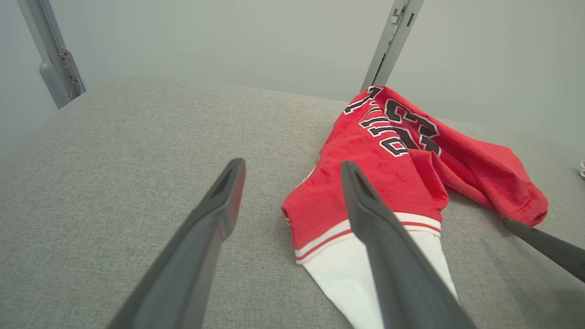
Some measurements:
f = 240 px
Is pixel <230, 103> farther from the camera than pixel <517, 317>, or is it the other way around? Answer: Pixel <230, 103>.
Of pixel <50, 140> and pixel <160, 5>, which sits deeper in the scene? Answer: Pixel <160, 5>.
how far between pixel <160, 5> and pixel <517, 317>
Give it in centimeters. Roughly is fine. Answer: 92 cm.
what depth is pixel <312, 140> at
Give it in centimeters. Roughly is fine. Answer: 34 cm.
Estimate the camera's range to pixel <503, 192>. Give it in centimeters. Roughly is fine. Answer: 28 cm.
Please tell me the depth of pixel <74, 270> as seen from the camera. Give it in centimeters. Roughly is fine. Answer: 18 cm.
